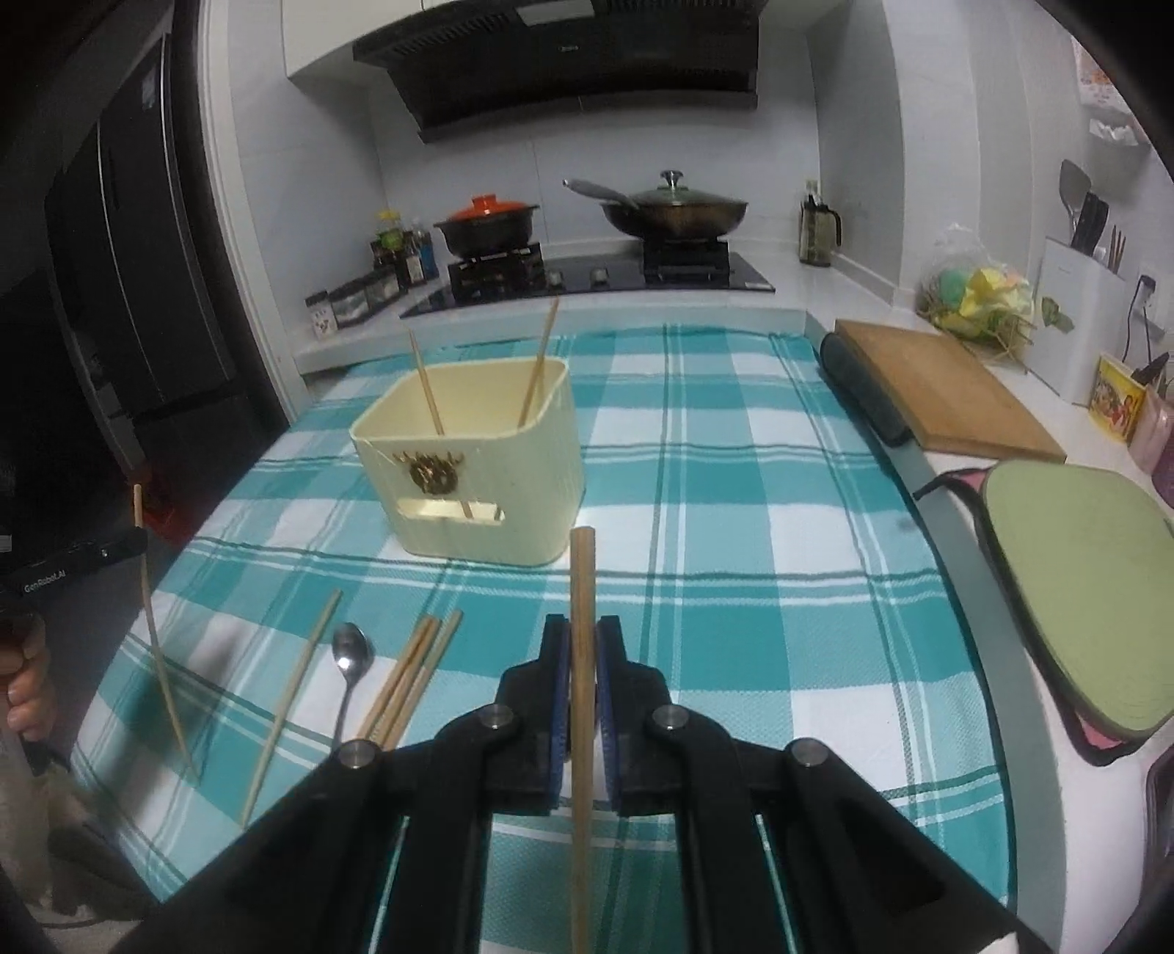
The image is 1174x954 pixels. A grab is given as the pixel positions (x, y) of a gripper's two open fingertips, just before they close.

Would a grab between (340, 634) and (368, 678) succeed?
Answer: Yes

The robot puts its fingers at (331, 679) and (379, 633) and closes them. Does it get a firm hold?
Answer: Yes

